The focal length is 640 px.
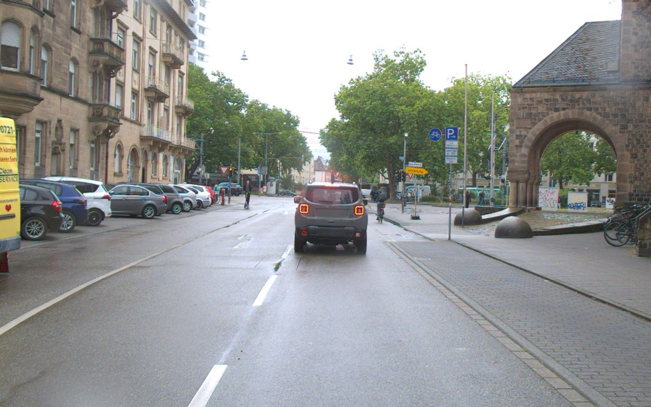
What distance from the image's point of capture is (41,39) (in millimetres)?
29103

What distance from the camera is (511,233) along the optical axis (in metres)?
21.9

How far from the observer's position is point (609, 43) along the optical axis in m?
34.0

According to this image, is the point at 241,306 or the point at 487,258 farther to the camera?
the point at 487,258

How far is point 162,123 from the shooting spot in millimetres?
54475

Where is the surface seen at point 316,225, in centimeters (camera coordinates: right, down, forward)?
(-19, 49, 1499)

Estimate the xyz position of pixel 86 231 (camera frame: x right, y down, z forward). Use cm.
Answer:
(-748, 83, 2032)

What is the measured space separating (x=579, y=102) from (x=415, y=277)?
2463 cm

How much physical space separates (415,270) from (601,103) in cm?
2417

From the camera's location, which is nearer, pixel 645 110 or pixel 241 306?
pixel 241 306

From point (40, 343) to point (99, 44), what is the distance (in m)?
34.7

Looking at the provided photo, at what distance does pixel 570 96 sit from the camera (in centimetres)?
3261

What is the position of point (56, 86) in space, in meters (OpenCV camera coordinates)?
(-13.81, -5.73, 33.26)

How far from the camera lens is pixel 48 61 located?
3267cm

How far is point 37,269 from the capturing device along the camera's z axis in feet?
38.1

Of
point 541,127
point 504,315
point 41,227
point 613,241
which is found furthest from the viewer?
point 541,127

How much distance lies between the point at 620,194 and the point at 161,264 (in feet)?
86.8

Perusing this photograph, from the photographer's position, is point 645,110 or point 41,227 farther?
point 645,110

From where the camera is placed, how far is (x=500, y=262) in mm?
14059

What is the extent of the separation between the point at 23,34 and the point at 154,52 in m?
24.7

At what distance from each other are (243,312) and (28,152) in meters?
26.2

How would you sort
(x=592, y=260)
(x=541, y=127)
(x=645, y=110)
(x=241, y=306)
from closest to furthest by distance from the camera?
(x=241, y=306) → (x=592, y=260) → (x=645, y=110) → (x=541, y=127)

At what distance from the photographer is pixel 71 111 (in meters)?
35.3
